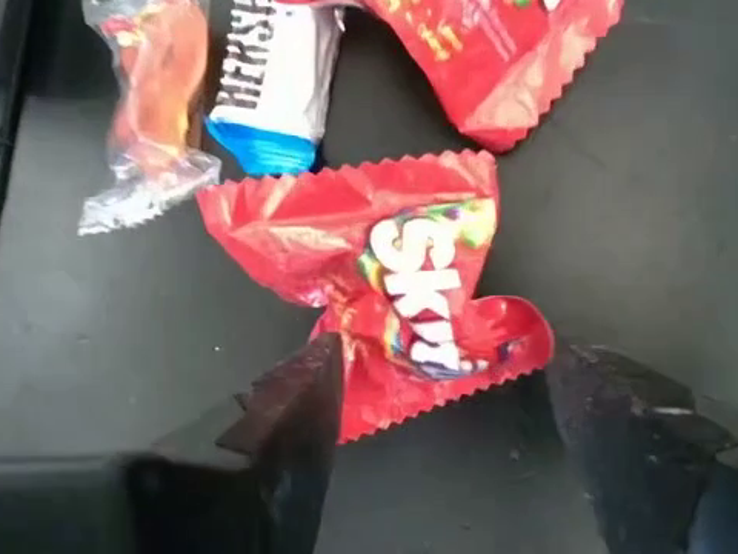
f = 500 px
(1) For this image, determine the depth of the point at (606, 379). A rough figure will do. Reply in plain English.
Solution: The range from the camera to the point at (606, 379) is 0.08m.
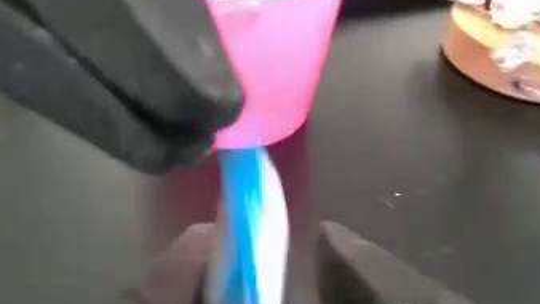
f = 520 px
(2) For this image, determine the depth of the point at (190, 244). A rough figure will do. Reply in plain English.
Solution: The range from the camera to the point at (190, 244) is 0.09m.
